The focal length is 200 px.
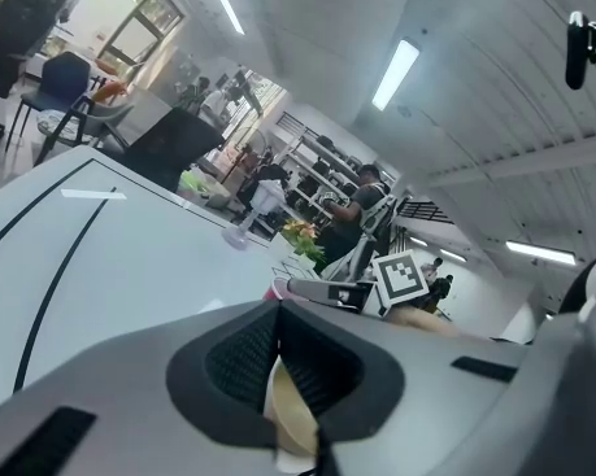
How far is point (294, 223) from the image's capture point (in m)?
0.581

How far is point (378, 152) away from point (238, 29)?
3428mm

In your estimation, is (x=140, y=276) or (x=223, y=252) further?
(x=223, y=252)

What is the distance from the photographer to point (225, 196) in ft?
8.703

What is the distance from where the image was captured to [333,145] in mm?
3265

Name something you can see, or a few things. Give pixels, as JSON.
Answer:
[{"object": "bowl", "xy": [292, 414]}]

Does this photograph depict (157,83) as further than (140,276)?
Yes

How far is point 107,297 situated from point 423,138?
342.6 centimetres

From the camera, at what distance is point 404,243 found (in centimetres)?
450.6

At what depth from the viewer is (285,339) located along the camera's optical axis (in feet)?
0.347

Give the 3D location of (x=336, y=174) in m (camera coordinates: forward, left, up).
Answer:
(3.394, -0.716, 1.127)

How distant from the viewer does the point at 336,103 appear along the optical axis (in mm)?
3114

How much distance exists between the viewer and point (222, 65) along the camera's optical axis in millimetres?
3290

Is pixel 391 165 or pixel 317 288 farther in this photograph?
pixel 391 165

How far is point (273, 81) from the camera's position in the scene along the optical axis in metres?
3.317

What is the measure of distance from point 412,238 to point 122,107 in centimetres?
545.1

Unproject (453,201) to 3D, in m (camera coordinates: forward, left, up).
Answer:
(3.306, -3.038, 0.597)

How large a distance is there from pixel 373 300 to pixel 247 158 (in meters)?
3.876
